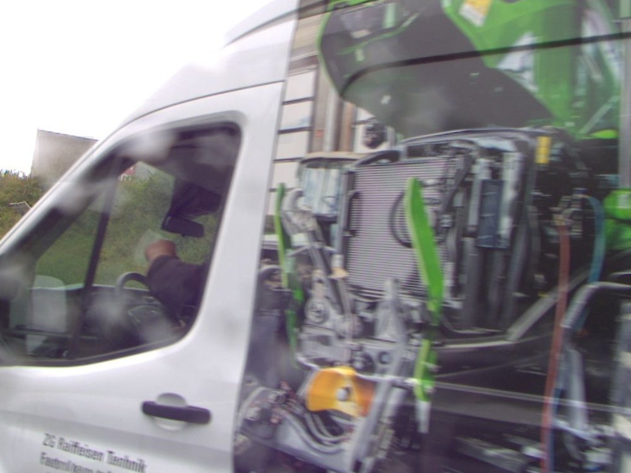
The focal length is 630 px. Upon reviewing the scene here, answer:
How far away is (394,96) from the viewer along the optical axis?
1525 millimetres

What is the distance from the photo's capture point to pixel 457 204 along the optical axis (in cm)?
136

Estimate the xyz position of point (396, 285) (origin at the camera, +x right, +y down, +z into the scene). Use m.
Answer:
(0.17, 0.11, 1.40)

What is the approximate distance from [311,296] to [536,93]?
2.07ft

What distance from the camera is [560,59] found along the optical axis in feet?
4.48

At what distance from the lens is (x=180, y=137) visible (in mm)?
1890

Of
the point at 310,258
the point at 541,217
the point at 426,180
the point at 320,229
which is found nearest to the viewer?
the point at 541,217

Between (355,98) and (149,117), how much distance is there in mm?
700

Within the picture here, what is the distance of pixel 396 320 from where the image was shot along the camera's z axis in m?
1.56

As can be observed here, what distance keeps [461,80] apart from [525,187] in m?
0.30

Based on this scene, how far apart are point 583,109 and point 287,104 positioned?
684mm

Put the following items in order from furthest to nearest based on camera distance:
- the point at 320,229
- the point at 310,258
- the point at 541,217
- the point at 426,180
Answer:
1. the point at 310,258
2. the point at 320,229
3. the point at 426,180
4. the point at 541,217

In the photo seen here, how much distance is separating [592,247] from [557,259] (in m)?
0.10

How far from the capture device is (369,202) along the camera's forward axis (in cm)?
146

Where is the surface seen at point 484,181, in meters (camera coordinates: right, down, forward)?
(0.38, -0.12, 1.53)

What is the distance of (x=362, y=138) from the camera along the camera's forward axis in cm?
149

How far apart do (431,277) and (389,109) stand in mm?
423

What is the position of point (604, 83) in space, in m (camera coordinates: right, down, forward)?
(0.53, -0.27, 1.31)

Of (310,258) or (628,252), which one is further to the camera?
(310,258)

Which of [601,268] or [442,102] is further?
[442,102]

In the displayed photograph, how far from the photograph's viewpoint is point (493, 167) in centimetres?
134

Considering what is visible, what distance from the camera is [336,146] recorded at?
157 cm

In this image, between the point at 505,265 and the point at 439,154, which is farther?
the point at 439,154
